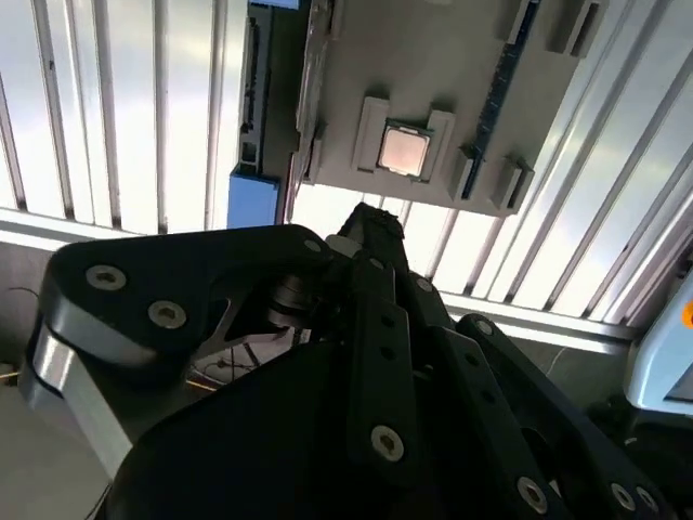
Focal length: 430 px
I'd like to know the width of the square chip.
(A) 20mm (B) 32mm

B

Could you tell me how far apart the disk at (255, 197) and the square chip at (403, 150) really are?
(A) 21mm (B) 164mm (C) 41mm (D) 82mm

B

